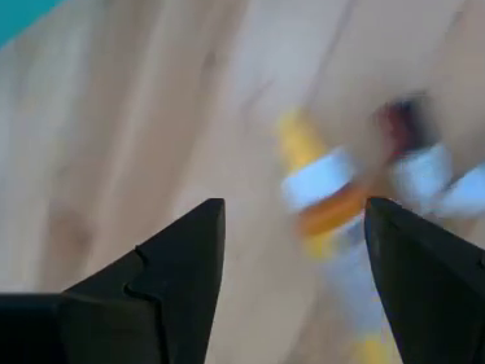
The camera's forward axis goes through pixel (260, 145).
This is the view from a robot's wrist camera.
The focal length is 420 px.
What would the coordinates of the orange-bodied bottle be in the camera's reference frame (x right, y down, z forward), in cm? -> 2.7, 2.0, 17.1
